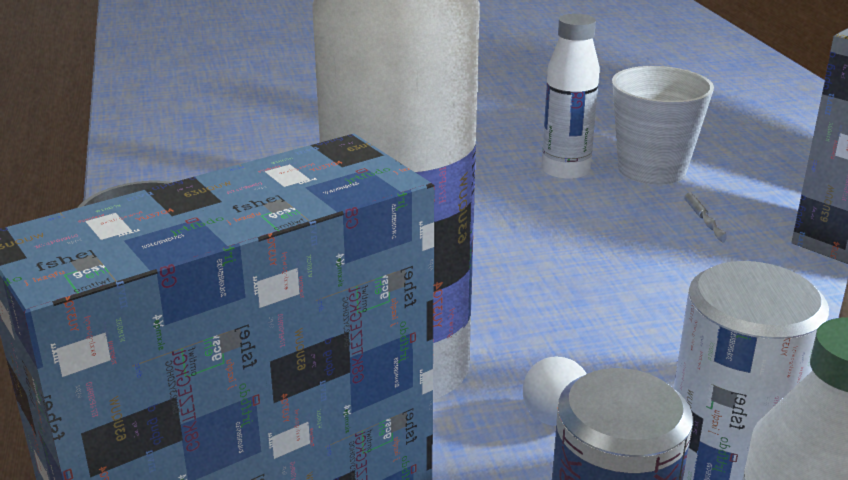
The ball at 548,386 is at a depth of 57.9 centimetres.
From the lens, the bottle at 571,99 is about 84.8 centimetres away.
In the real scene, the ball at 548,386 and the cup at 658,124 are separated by 33.5 centimetres, point to point.
